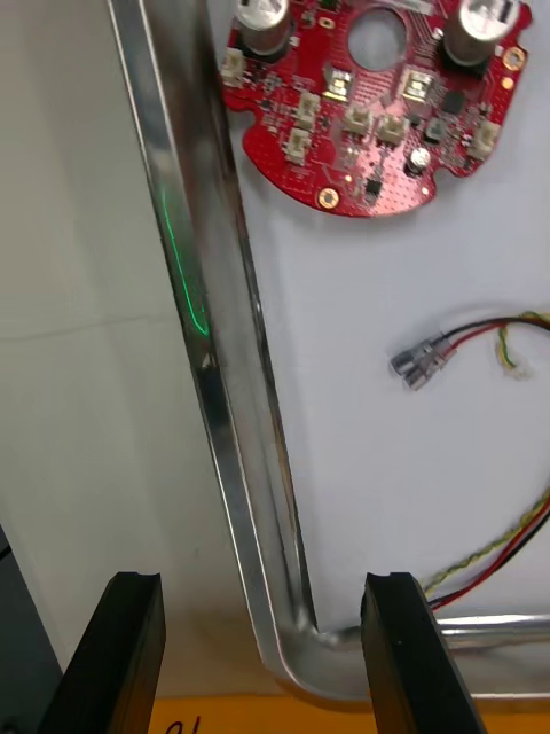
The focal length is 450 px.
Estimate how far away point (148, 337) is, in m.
0.189
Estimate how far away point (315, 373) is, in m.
0.184
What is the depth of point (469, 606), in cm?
21.3
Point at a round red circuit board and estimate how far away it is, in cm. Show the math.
Position in the image: (377, 102)
Edge pixels: (229, 109), (508, 109)
Size in pixels = 508 - 229 = 279 px
Real size ≈ 8.7 cm
Distance from the camera = focal length × real size / size in pixels = 450 × 8.7 / 279 = 14.0 cm
